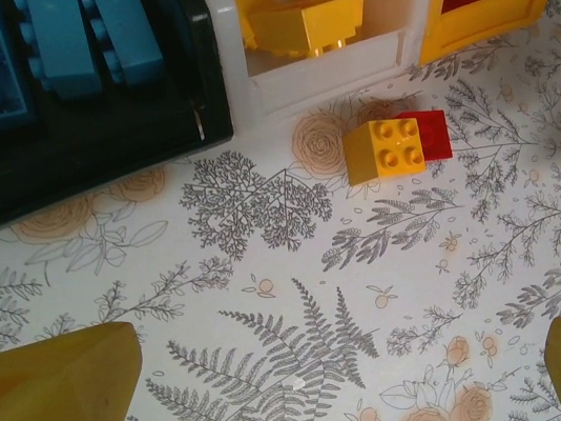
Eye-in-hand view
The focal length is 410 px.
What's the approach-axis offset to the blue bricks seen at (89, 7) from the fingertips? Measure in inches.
5.4 in.
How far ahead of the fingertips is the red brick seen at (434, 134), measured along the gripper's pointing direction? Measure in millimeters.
179 mm.
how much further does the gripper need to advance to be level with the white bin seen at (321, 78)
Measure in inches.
5.9 in.
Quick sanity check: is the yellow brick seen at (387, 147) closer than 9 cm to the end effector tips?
No.
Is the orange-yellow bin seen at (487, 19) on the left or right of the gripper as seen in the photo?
Right.
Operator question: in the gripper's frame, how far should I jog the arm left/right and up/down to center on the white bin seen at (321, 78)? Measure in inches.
Left: 0.4 in, then up: 1.2 in.
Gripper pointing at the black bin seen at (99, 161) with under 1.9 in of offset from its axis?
No.
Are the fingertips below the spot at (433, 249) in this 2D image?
Yes.
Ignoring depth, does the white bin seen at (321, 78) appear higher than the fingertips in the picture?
Yes.
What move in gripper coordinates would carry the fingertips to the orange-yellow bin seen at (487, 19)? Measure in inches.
Right: 3.9 in, then up: 2.1 in, then forward: 8.7 in.
